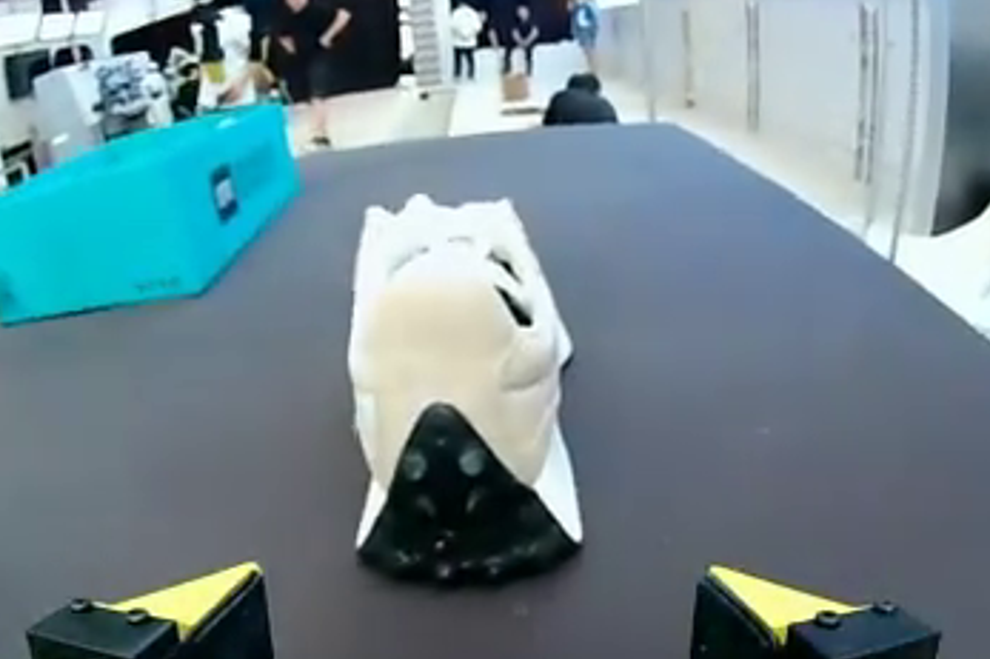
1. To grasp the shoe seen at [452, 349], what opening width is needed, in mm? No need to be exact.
75
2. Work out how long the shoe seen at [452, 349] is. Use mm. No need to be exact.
128
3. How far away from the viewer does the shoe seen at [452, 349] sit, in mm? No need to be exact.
201
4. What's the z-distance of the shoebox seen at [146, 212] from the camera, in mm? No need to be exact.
480
